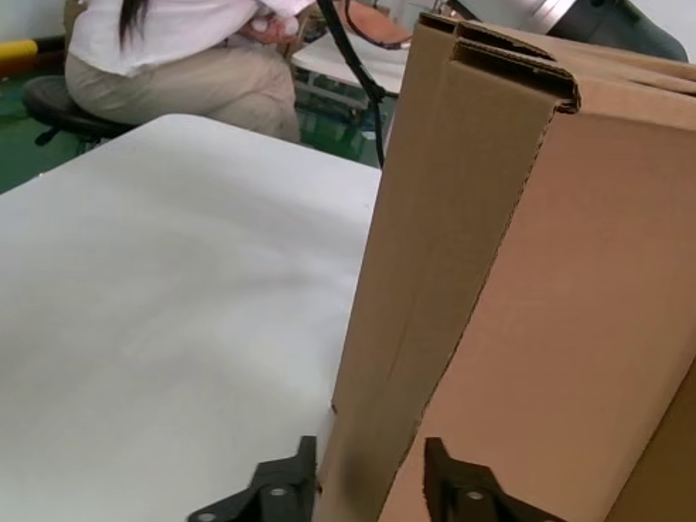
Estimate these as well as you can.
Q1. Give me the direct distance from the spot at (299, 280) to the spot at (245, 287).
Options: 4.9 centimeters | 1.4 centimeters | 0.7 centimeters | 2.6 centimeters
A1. 4.9 centimeters

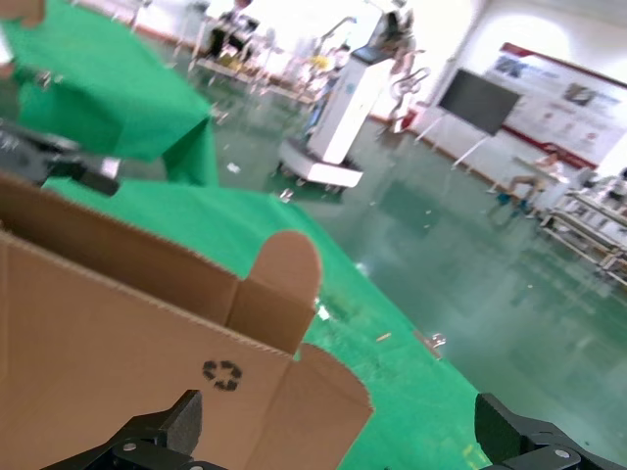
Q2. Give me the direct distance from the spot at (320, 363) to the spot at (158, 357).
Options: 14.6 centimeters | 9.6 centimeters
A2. 9.6 centimeters

